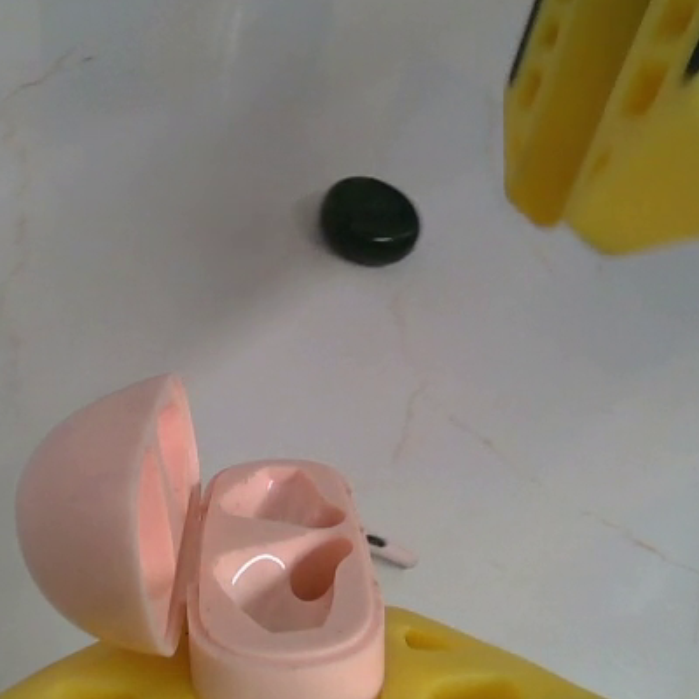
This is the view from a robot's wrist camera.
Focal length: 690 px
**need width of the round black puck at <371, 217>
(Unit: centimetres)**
4.8 cm

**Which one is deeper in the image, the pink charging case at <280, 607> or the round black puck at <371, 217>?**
The round black puck

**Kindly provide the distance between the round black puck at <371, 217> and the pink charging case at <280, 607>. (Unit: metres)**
0.263 m

